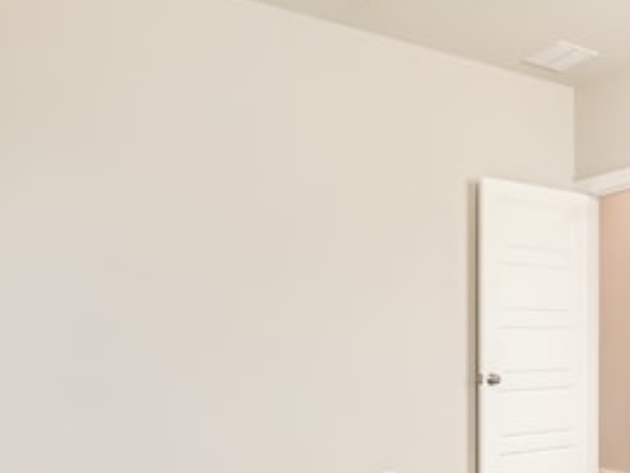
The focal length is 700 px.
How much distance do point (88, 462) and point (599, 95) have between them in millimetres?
3635

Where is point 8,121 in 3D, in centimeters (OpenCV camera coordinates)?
(-123, -45, 339)

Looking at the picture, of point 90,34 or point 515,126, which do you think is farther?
point 515,126

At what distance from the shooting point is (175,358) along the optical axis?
3.46m

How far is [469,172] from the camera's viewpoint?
4.33 metres

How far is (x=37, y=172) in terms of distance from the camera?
3.40 metres

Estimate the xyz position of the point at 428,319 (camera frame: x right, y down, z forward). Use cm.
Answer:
(68, 49, 407)

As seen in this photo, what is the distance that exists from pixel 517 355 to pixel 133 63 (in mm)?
2565

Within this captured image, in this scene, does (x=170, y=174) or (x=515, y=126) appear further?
(x=515, y=126)

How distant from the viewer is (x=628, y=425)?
206 inches

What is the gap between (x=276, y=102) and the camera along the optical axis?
3876mm

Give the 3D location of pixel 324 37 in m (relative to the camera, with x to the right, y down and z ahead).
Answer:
(0.10, -1.05, 4.03)

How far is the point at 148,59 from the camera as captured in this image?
3658 mm

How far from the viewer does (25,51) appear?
11.4ft

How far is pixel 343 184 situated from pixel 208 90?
0.81 metres

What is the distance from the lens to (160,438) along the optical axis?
11.1ft

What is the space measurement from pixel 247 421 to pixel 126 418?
55cm

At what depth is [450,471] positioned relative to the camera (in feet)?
13.1

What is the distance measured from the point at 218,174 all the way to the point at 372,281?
98 cm

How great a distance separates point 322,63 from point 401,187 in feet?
2.55
